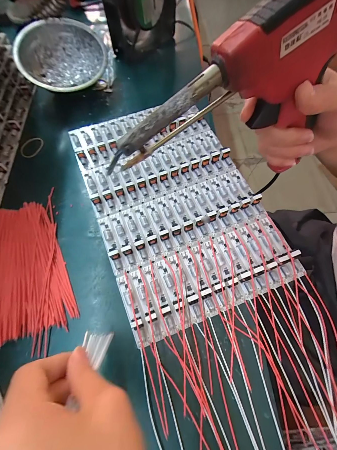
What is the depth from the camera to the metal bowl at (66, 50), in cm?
31.7
